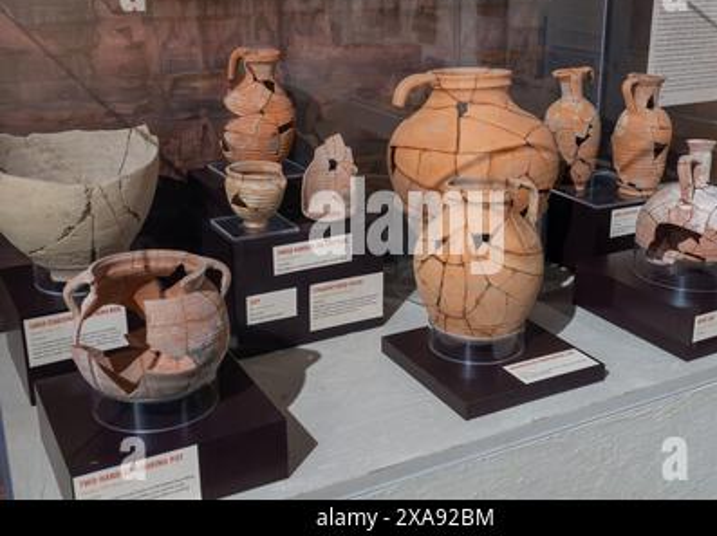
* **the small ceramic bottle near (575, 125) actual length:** 0.20 m
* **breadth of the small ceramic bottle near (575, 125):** 0.09 m
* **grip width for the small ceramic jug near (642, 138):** 0.09 m
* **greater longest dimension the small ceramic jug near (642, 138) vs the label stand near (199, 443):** the label stand
